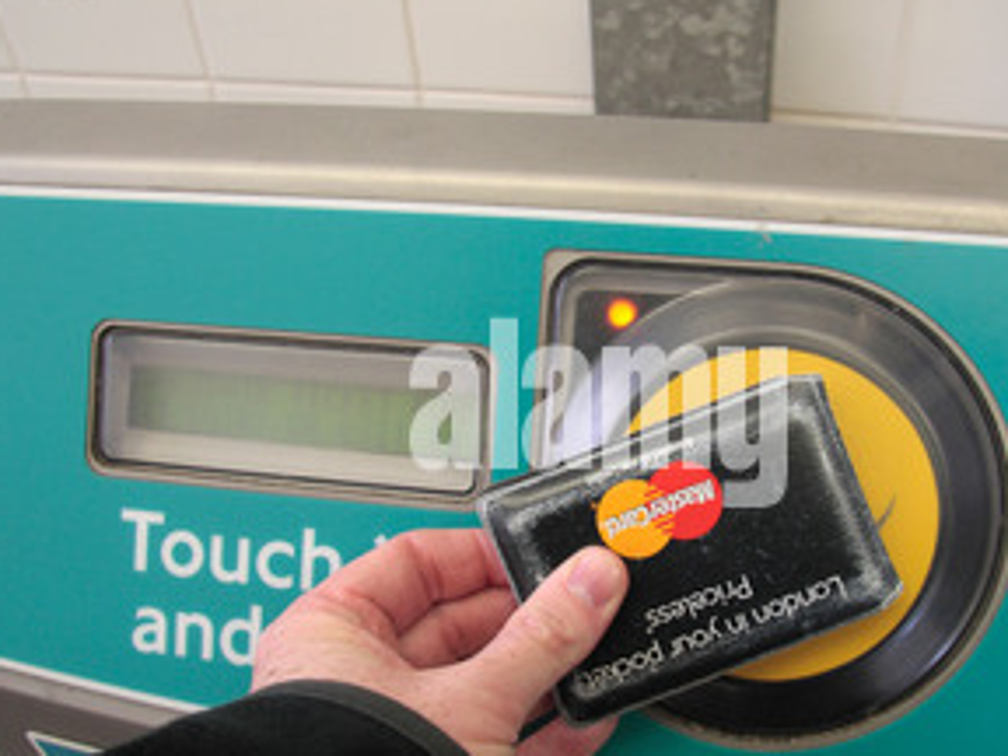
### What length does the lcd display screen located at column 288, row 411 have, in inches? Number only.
4.9

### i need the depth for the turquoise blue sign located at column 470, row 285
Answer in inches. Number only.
13.2

